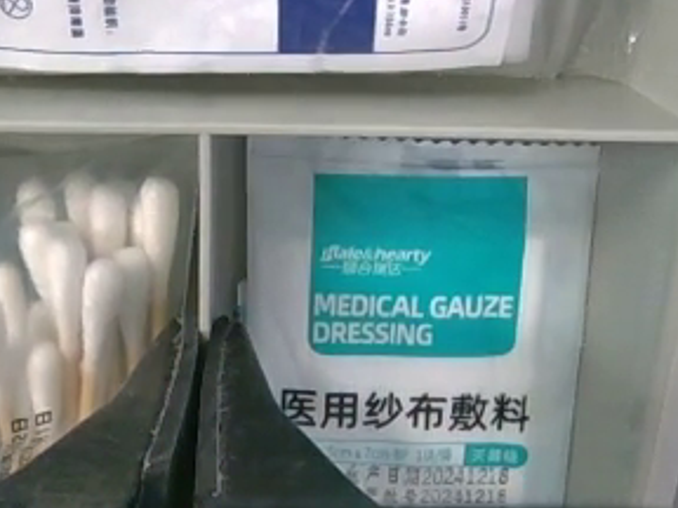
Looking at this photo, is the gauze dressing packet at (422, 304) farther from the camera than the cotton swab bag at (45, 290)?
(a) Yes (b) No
a
